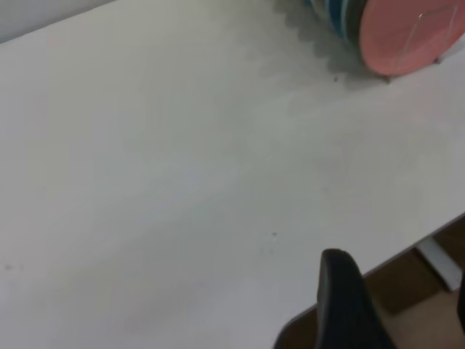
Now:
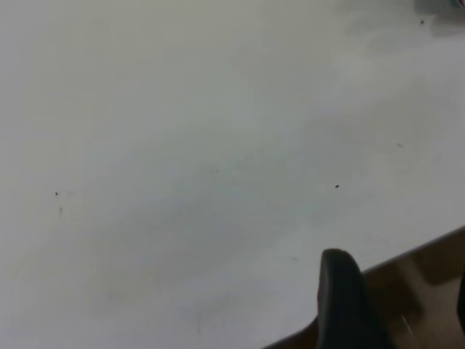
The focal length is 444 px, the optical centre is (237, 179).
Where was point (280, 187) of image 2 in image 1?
[220, 240]
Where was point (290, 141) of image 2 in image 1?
[226, 195]
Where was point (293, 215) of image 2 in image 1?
[233, 265]
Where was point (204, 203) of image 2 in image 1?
[148, 262]
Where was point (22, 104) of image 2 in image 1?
out of view
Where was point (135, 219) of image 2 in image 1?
[81, 283]
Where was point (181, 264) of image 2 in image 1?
[128, 323]
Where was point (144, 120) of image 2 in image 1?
[87, 186]
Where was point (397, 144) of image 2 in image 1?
[321, 191]
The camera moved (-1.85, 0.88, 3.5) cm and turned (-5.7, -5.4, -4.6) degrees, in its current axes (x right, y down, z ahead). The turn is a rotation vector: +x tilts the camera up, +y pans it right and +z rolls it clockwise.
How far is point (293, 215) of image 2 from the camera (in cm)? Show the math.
Match in image 1: (233, 265)
Lens distortion: small
With the camera's turn undone = (233, 265) rotated by (5.7, 5.4, 4.6) degrees = (270, 221)
Disparity in x = 270 - 293 = -23 px
Pixels from centre = 270 - 237 = 33 px
Depth = (focal length * move right - pixels from centre * move ahead) / disparity = (444 * (-1.85) - 33 * 3.5) / (-23) = (-821.4 - 115.5) / (-23) = -936.9 / (-23) = 40.7 cm
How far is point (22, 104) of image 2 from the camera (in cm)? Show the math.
Match in image 1: out of view, so can't triangulate
Depth ~ 46.1 cm
